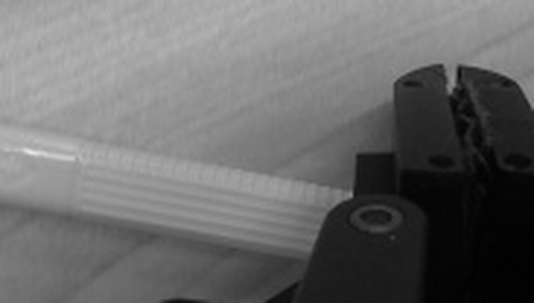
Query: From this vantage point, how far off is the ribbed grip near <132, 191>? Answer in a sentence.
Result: Its depth is about 110 millimetres.
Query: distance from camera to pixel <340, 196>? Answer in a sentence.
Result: The camera is 109 millimetres from pixel <340, 196>.
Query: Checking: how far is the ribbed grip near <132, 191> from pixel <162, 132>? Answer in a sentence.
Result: That's roughly 11 millimetres.
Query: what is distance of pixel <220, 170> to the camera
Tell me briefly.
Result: Around 110 millimetres.
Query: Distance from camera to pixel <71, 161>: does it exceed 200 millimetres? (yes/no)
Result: No
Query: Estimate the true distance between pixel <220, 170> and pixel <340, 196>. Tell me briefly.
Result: Around 20 millimetres.
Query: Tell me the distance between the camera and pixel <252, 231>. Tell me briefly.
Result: Estimated at 108 millimetres.
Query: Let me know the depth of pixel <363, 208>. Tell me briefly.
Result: Depth: 75 millimetres.
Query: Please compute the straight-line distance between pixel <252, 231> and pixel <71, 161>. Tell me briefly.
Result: Estimated: 31 millimetres.
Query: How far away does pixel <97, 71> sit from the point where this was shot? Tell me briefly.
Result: Estimated at 111 millimetres.
